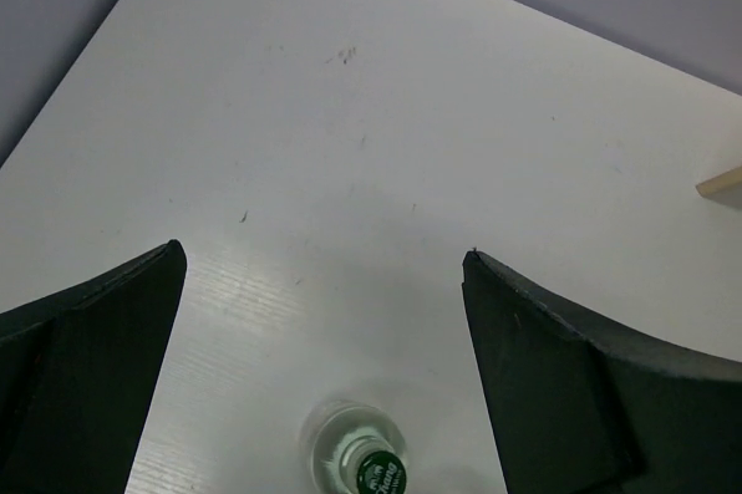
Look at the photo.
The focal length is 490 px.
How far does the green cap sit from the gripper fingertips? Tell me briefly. roughly 16.3 centimetres
